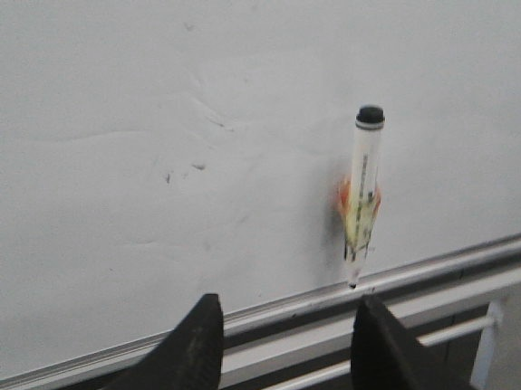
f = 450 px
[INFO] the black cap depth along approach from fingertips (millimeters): 136
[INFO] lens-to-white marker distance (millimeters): 261
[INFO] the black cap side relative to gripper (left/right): right
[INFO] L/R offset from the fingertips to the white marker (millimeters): 43 right
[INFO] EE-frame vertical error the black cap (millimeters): 32 up
